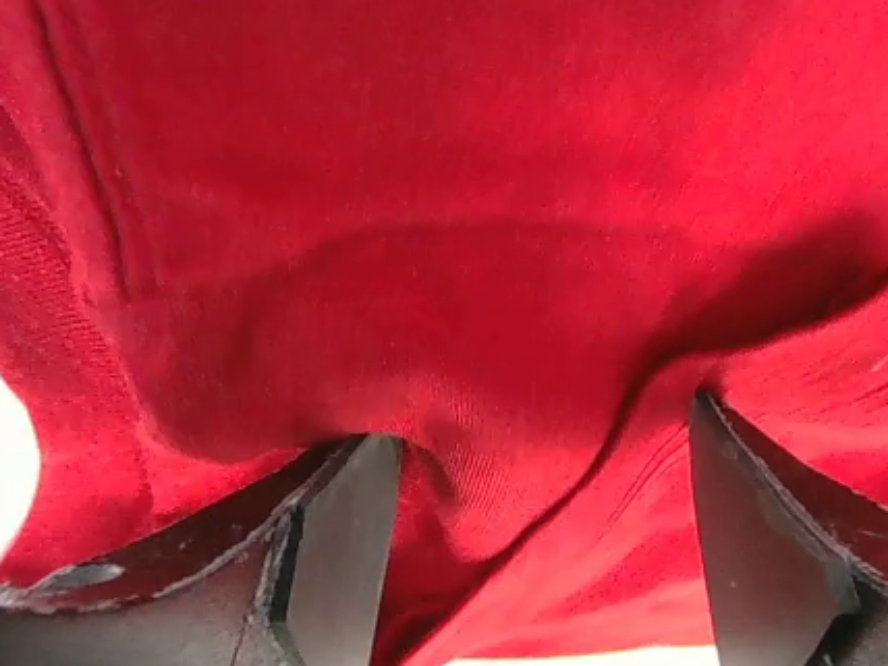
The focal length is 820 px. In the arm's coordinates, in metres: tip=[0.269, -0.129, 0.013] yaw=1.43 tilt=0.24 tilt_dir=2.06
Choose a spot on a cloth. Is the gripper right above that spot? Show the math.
Cloth: at (476, 140)
Where the gripper would land: (539, 420)
Offset right in the picture ≈ -0.007 m
Offset up in the picture ≈ 0.056 m
Picture right, in the arm's axes = (cos(yaw), sin(yaw)) = (cos(1.43), sin(1.43)) = (0.140, 0.990)
Picture up, in the arm's axes = (-sin(yaw), cos(yaw)) = (-0.990, 0.140)
Move = offset right × picture right + offset up × picture up = -0.007 × (0.140, 0.990) + 0.056 × (-0.990, 0.140) = (-0.056, 0.001) m
New position = tip + move = (0.269, -0.129) + (-0.056, 0.001) = (0.213, -0.128) m
Length of the move = √((-0.056)² + 0.001²) = 0.056 m
Lined up (within 0.02 m)? 0.056 ≥ 0.02, so no
